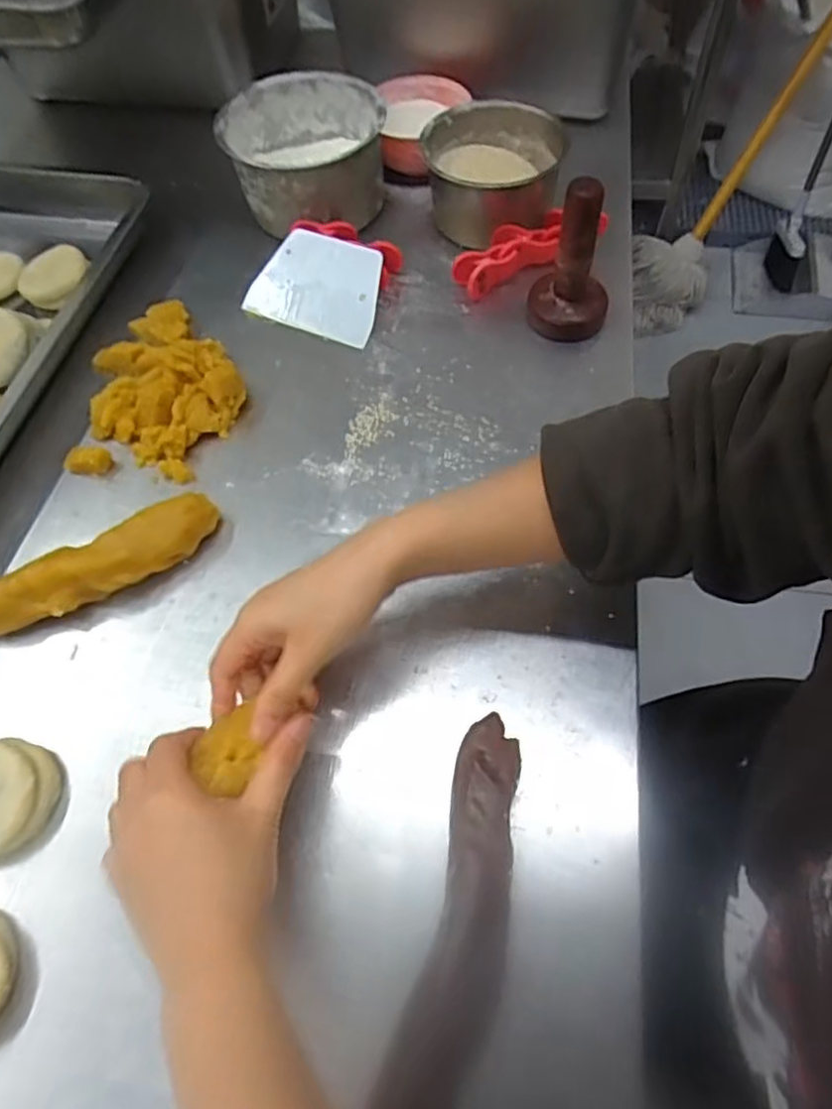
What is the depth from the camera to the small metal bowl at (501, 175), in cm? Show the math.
Edges: (485, 100), (485, 249)
Physical size across the view: about 14.0 cm
Size in pixels = 249 - 100 = 149 px
Focal length: about 690 px
Distance = focal length * physical size / size in pixels = 690 * 14.0 / 149 = 64.8 cm
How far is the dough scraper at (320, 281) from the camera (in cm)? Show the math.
Edges: (247, 289), (373, 330)
Physical size across the view: about 11.7 cm
Size in pixels = sqrt((373 - 247)^2 + (330 - 289)^2) = 133 px
Distance = focal length * physical size / size in pixels = 690 * 11.7 / 133 = 60.7 cm
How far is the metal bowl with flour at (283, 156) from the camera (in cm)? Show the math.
Edges: (213, 124), (384, 124)
Physical size across the view: about 16.3 cm
Size in pixels = 384 - 213 = 171 px
Distance = focal length * physical size / size in pixels = 690 * 16.3 / 171 = 65.8 cm
